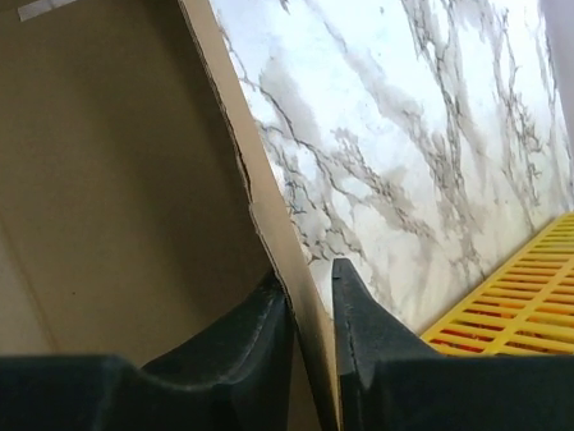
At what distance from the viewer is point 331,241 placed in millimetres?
296

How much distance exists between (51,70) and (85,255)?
70mm

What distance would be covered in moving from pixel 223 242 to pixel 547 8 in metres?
0.462

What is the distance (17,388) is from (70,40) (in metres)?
0.185

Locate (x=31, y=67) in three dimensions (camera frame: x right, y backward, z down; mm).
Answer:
(-93, -190, -54)

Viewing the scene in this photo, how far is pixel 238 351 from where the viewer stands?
3.27 inches

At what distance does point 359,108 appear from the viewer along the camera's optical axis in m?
0.304

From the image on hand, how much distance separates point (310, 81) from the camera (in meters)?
0.276

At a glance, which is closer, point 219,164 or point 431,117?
point 219,164

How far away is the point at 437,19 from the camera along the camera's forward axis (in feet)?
1.158

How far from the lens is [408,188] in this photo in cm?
34.3

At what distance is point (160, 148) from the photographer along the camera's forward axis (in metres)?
0.193

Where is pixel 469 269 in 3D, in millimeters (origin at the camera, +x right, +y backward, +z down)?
(152, -408, 45)

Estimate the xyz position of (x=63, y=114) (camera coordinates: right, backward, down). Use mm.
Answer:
(-83, -194, -38)

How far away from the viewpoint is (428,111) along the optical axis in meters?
0.353

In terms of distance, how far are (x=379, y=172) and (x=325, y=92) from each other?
2.64 inches

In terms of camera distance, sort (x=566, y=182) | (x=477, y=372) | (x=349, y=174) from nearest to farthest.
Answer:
(x=477, y=372), (x=349, y=174), (x=566, y=182)

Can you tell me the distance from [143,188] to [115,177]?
1.2 cm

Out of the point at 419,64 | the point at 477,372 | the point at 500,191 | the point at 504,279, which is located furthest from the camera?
the point at 500,191

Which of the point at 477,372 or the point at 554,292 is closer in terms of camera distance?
the point at 477,372

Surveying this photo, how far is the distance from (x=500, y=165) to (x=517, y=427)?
1.454 feet

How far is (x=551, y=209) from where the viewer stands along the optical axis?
52.0 centimetres

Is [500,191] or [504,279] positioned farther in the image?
[500,191]
